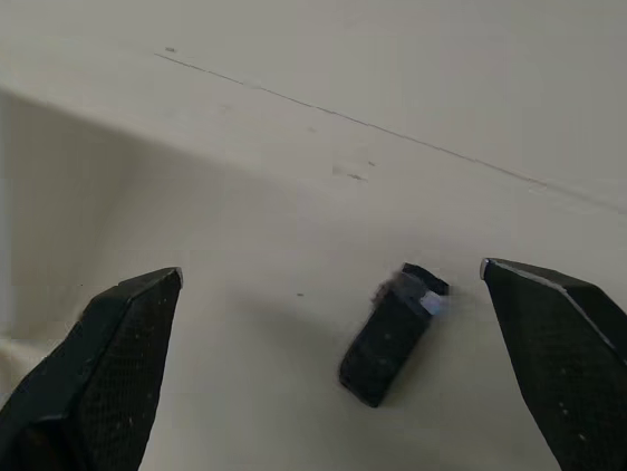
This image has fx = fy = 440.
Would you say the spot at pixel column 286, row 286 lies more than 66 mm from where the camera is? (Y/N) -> Y
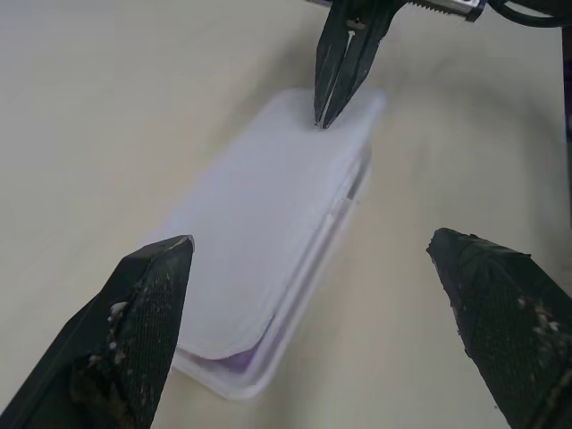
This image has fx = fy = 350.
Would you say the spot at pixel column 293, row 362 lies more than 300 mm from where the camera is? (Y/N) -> N
